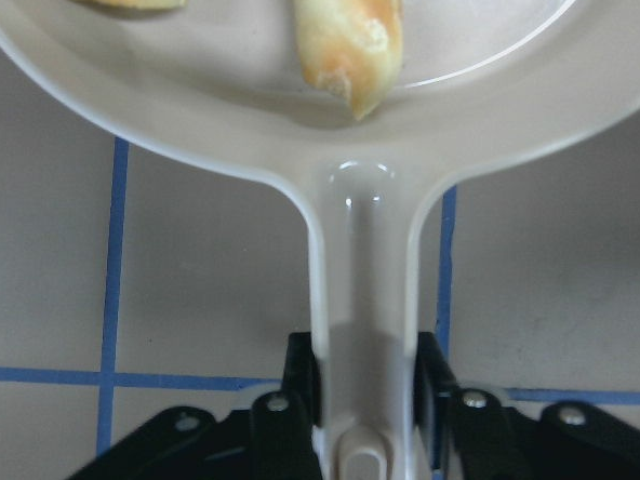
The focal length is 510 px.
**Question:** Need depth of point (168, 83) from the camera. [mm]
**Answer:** About 173 millimeters

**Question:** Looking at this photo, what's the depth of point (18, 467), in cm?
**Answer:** About 35.1 centimeters

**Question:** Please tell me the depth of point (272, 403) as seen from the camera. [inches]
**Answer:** About 4.4 inches

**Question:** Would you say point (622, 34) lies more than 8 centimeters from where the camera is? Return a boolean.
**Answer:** True

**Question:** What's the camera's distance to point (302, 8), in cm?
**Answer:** About 17.0 centimeters

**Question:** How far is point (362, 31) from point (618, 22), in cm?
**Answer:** About 8.2 centimeters

